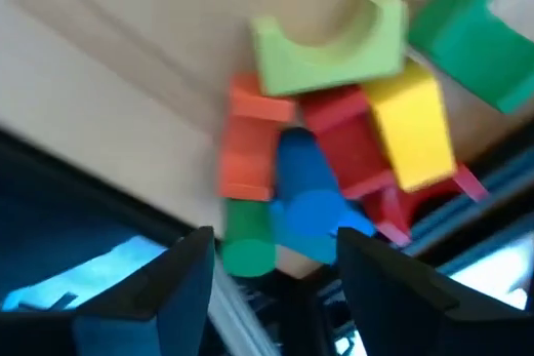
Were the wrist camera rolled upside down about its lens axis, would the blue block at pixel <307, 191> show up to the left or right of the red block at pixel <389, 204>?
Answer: Right.
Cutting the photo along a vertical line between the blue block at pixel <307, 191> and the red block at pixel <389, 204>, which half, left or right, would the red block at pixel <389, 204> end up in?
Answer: Right.
